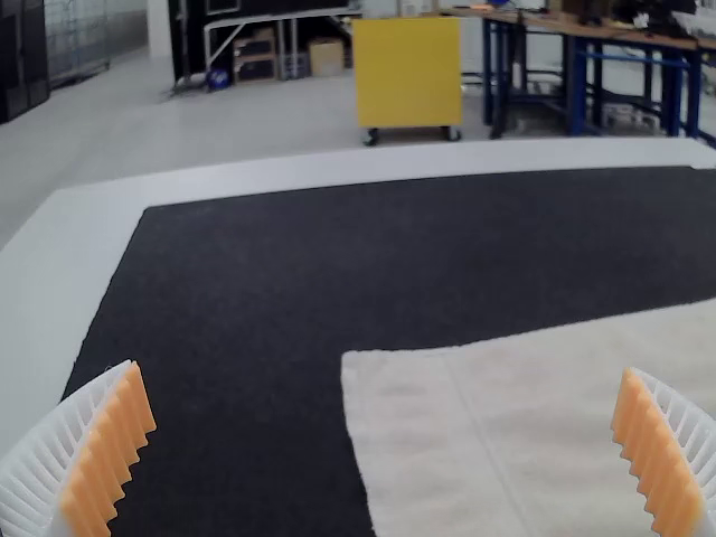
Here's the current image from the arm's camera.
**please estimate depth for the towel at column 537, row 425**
roughly 411 mm

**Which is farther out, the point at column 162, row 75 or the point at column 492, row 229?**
the point at column 162, row 75

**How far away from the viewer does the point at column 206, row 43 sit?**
roughly 5865 mm

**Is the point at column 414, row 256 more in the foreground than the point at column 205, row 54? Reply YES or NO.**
YES

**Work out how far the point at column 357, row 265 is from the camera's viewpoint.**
roughly 645 mm

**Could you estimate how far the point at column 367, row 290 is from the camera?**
roughly 595 mm

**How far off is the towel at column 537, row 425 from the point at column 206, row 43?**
roughly 6374 mm

